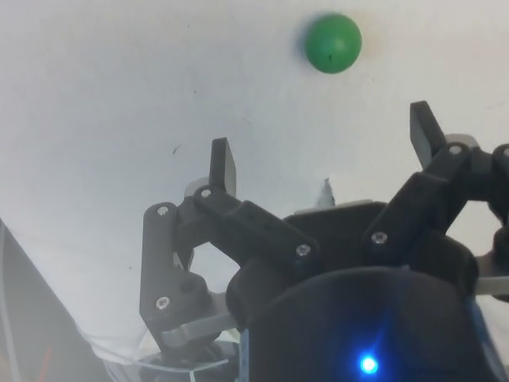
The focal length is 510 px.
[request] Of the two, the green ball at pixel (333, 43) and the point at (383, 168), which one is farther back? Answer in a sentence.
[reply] The farther one is the point at (383, 168).
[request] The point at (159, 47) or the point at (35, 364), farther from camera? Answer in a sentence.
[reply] The point at (35, 364) is deeper.
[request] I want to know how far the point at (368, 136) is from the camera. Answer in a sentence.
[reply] That's 0.486 metres.
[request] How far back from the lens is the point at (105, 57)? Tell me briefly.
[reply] About 0.441 metres from the camera.
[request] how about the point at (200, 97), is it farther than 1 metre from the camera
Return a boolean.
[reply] false
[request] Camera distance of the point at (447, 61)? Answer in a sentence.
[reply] It's 0.431 metres away.
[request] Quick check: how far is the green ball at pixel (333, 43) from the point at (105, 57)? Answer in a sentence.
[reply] It's about 0.193 metres.
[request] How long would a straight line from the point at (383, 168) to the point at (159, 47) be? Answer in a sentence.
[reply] I'd say 0.244 metres.
